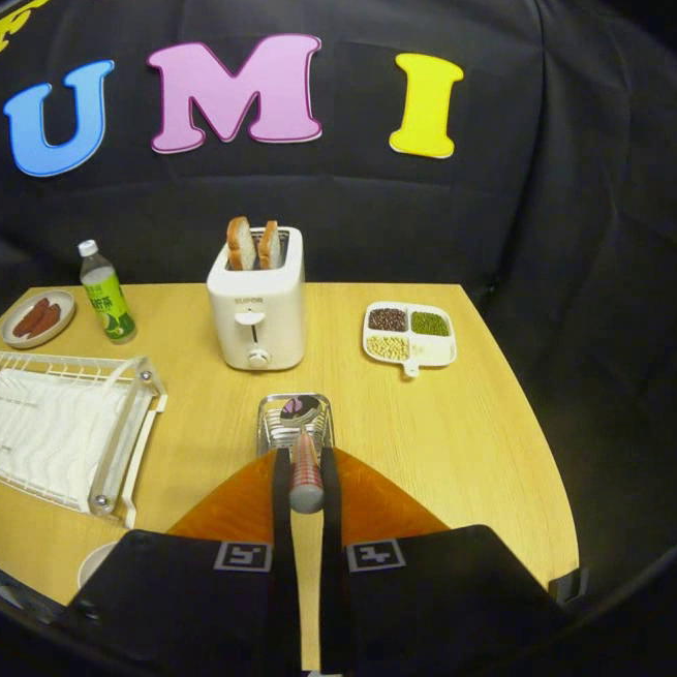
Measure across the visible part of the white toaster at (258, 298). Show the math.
Real span: about 12.2 cm
Edge pixels: (210, 300), (304, 297)
Span in the image = sqrt((304 - 210)^2 + (300 - 297)^2) = 94 px
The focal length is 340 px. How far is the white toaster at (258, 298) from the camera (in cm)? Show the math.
Distance from the camera = focal length * real span / span in the image = 340 * 12.2 / 94 = 44.1 cm
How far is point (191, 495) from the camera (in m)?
0.324
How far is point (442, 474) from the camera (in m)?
0.341
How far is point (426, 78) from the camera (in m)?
0.502
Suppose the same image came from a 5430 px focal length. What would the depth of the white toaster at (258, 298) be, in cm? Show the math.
Distance from the camera = focal length * real span / span in the image = 5430 * 12.2 / 94 = 704.7 cm
